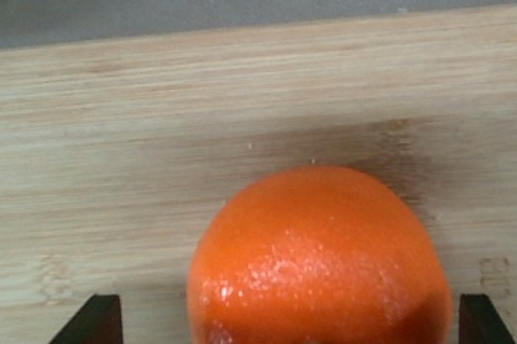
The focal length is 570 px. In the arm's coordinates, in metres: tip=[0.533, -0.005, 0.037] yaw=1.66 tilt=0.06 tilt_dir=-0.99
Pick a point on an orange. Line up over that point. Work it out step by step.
Orange: pixel (318, 294)
Going straight down, the gripper lands at: (292, 306)
Offset right in the picture ≈ 0.009 m
Offset up in the picture ≈ 0.014 m
Picture right, in the arm's axes = (cos(yaw), sin(yaw)) = (cos(1.66), sin(1.66)) = (-0.089, 0.996)
Picture up, in the arm's axes = (-sin(yaw), cos(yaw)) = (-0.996, -0.089)
Move = offset right × picture right + offset up × picture up = 0.009 × (-0.089, 0.996) + 0.014 × (-0.996, -0.089) = (-0.015, 0.008) m
New position = tip + move = (0.533, -0.005) + (-0.015, 0.008) = (0.518, 0.003) m
Length of the move = √((-0.015)² + 0.008²) = 0.017 m
Already lined up (within 0.02 m)? 0.017 < 0.02, so yes
